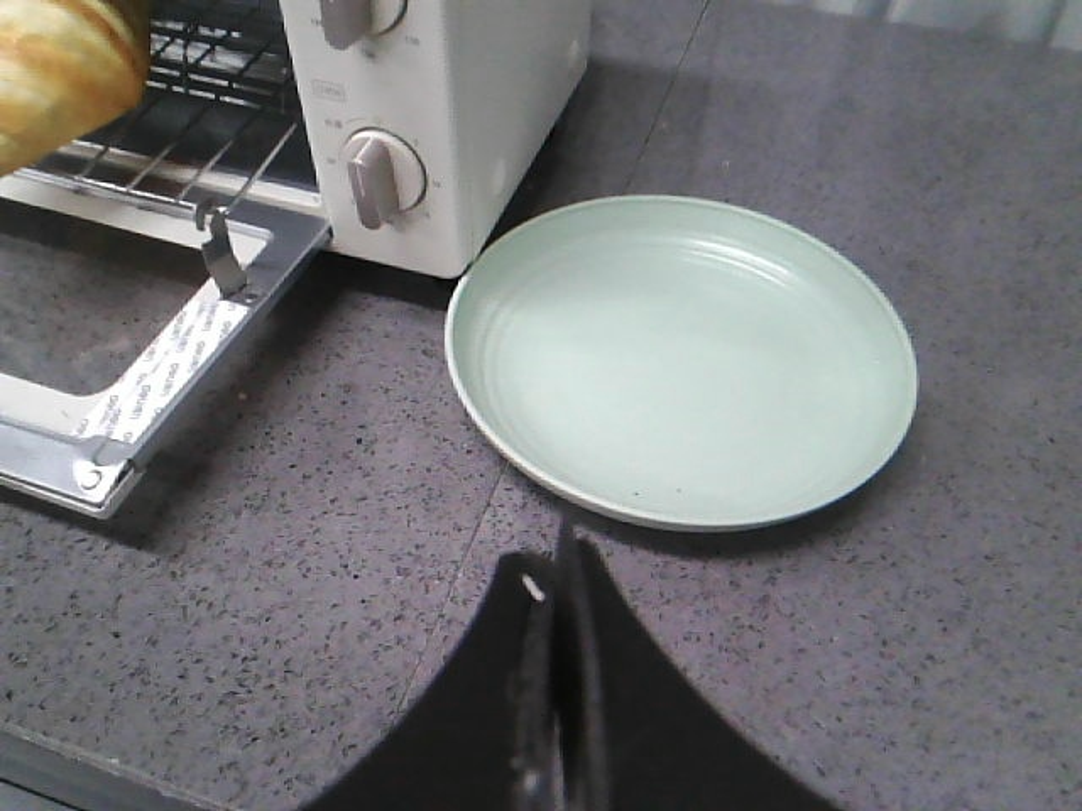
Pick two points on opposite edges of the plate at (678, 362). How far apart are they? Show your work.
Actual span ≈ 19.1 cm
Edges: (445, 337), (917, 390)
Apparent span = √((917 − 445)² + (390 − 337)²) = 475 px
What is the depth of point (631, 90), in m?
0.549
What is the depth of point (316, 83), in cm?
31.9
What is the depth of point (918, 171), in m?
0.492
